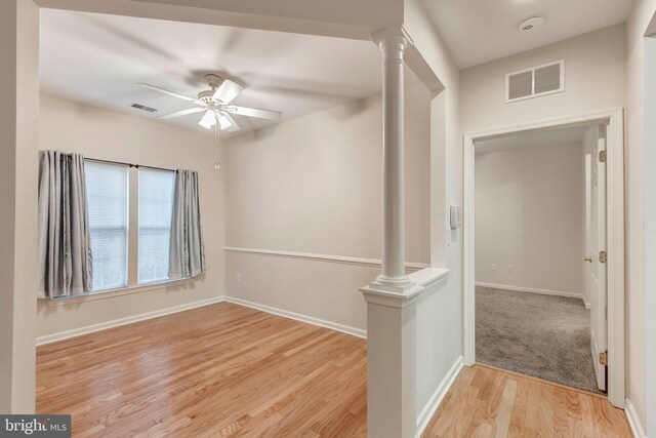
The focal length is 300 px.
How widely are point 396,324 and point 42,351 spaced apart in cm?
363

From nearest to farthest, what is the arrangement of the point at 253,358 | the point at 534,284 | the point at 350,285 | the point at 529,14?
the point at 529,14
the point at 253,358
the point at 350,285
the point at 534,284

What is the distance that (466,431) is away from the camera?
1832 mm

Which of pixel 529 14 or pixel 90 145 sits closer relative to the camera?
pixel 529 14

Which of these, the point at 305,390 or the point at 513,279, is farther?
the point at 513,279

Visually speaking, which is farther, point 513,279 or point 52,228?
point 513,279

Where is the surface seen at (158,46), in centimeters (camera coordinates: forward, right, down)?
(234, -134, -136)

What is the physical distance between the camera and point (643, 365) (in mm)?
1713

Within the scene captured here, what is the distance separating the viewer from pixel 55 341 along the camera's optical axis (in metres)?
3.24

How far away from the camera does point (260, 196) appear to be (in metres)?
4.39

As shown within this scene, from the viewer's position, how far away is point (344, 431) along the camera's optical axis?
186 cm

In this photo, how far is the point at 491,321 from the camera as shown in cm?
379

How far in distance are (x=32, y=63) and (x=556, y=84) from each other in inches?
125

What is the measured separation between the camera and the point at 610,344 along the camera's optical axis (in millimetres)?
2078

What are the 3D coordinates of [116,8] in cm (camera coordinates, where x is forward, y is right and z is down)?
(139, -99, -98)

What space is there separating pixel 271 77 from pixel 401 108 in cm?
170

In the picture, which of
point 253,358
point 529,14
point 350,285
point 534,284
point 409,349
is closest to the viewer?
point 409,349

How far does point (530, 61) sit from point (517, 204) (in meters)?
3.80

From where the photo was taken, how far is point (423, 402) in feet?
6.29

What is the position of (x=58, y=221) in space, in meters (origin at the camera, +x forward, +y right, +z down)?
(3.17, -2.88, 0.02)

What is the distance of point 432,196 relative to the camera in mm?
2354

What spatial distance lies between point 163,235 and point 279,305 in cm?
192

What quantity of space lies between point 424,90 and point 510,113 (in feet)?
2.75
